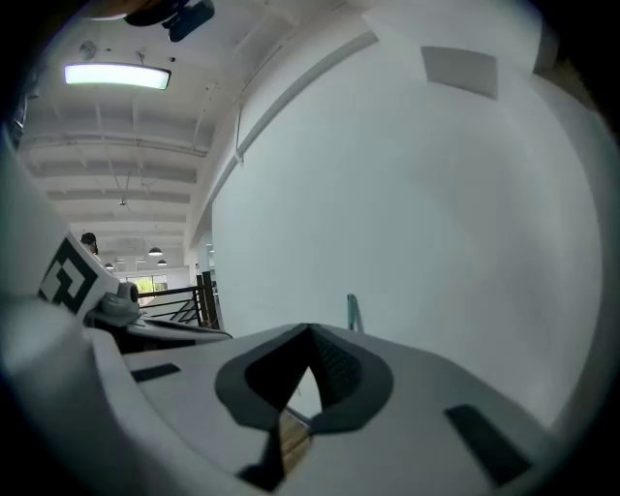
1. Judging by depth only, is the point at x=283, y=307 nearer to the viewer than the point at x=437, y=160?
nope
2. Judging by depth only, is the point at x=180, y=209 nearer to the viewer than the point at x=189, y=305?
nope
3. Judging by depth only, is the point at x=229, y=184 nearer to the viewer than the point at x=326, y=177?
nope
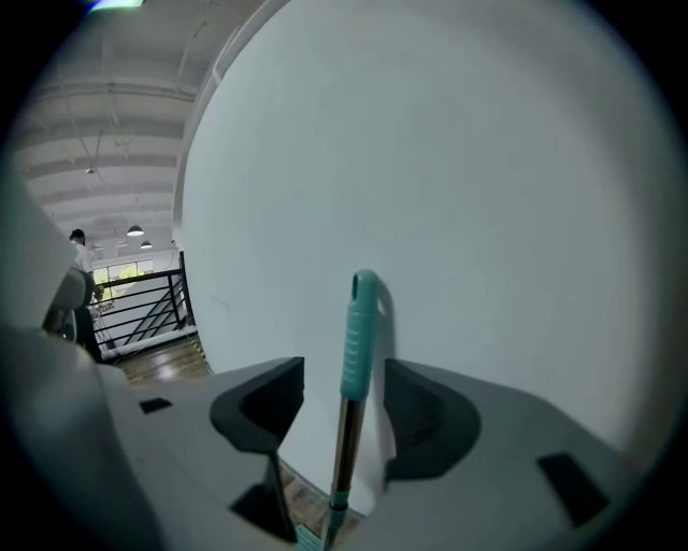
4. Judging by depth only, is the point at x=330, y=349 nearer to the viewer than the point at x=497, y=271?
nope
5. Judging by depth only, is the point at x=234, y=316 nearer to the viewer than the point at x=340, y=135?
nope
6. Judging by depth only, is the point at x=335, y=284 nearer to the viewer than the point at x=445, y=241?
nope
